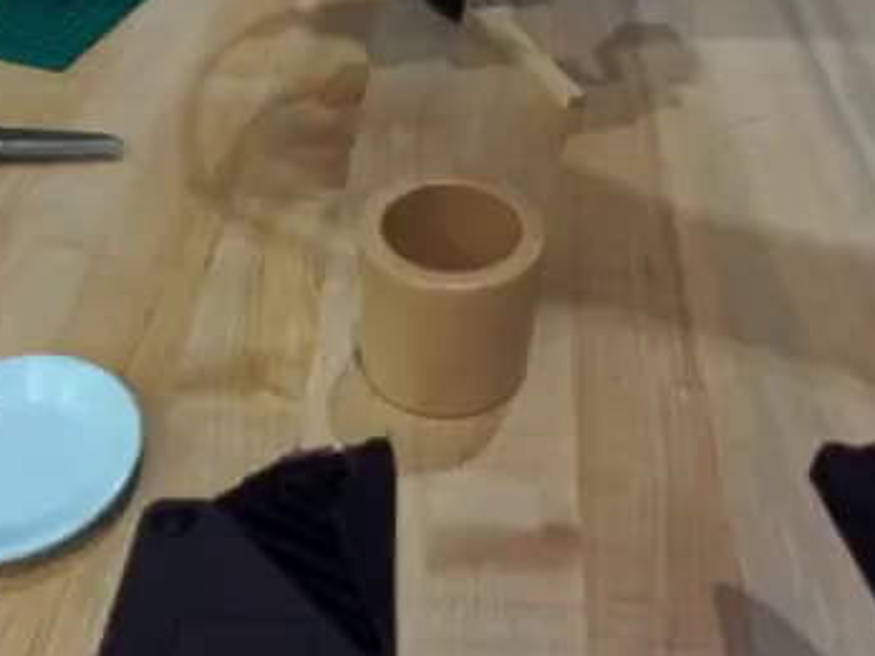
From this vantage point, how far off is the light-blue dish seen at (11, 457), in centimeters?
It's 28.5cm away.
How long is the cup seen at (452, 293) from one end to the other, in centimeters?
It's about 7.7cm long.
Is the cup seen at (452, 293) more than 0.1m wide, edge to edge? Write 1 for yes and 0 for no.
0
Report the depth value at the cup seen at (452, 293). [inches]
The camera is 10.4in from the cup seen at (452, 293).
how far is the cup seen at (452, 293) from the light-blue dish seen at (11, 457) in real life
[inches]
Estimated: 5.7in.
